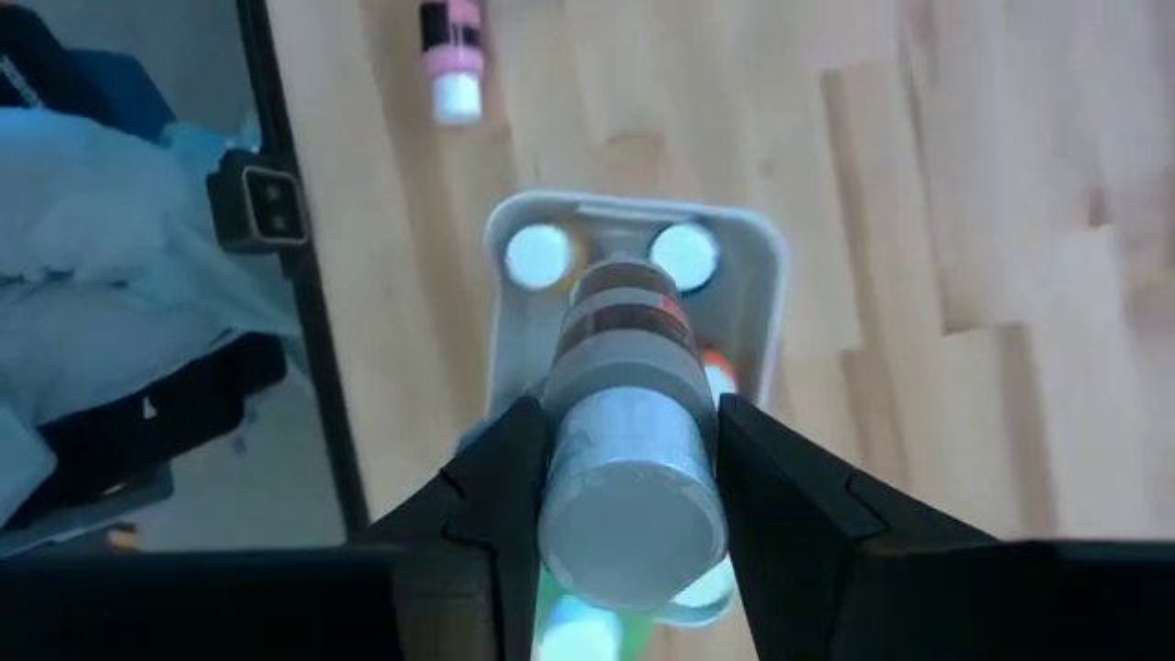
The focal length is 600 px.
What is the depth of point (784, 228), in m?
0.34
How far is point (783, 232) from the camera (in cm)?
33.8
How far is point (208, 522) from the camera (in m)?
1.07
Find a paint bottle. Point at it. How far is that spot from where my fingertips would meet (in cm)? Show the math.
Where the fingertips would meet: pixel (642, 427), depth ~ 10.9 cm
Paint bottle: pixel (463, 54), depth ~ 33.0 cm
Forward = object depth - fingertip depth = 33.0 - 10.9 = 22.1 cm
Right of the fingertips ~ -7.8 cm
Down from the fingertips ~ -16.9 cm
Distance = sqrt(forward**2 + right**2 + down**2) = sqrt(22.1**2 + (-7.8)**2 + (-16.9)**2) = 28.9 cm
